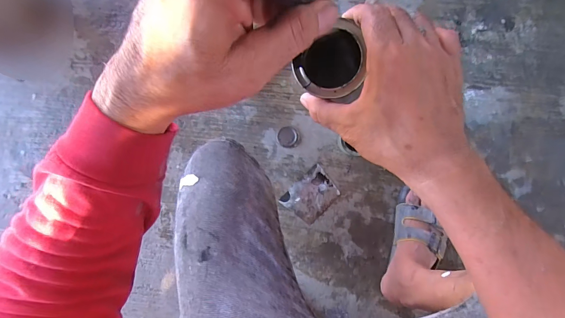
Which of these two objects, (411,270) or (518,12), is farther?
(518,12)

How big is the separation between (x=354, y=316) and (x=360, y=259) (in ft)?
0.407

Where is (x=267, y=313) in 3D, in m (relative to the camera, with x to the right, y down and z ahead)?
(-0.020, 0.205, 0.419)

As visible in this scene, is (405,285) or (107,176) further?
(405,285)

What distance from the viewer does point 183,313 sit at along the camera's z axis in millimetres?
454

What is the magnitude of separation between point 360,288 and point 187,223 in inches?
16.77

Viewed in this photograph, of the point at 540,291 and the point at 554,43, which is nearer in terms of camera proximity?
the point at 540,291

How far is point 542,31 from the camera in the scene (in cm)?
64.4

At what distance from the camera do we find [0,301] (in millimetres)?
209

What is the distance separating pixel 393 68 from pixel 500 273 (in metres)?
0.154

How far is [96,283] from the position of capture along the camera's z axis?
0.232m

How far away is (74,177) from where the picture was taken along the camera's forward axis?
0.619 ft

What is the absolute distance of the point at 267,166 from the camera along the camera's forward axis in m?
0.723

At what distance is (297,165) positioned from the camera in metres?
0.712

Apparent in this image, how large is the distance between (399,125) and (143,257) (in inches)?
28.19

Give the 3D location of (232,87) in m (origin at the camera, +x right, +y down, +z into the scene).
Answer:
(-0.027, -0.039, 0.175)

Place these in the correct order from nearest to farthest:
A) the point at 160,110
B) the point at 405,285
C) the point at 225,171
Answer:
the point at 160,110, the point at 225,171, the point at 405,285

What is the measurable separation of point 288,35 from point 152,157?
125mm

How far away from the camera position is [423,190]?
8.88 inches

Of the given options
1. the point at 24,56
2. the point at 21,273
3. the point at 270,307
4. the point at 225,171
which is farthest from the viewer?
the point at 24,56

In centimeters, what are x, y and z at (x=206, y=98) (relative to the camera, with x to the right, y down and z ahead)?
(-4.3, -3.4, 18.0)

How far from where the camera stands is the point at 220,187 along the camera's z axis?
1.616ft

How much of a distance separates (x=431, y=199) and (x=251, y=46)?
0.161m
